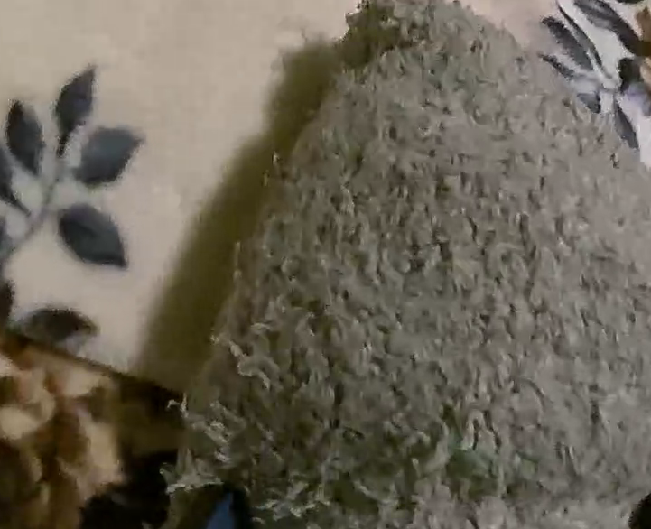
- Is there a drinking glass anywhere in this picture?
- No, there isn't.
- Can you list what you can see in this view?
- A shaggy grey cloth, a pale surface printed with dark leaves, and a brown and black patterned area in the lower left corner.
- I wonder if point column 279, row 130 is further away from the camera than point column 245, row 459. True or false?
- true
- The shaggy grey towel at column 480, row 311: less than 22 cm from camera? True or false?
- true
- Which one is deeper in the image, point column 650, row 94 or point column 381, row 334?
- point column 650, row 94
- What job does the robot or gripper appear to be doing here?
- It seems to be handling a piece of fabric, though the exact task isn't clear.
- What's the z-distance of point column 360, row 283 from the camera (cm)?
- around 10.4 cm
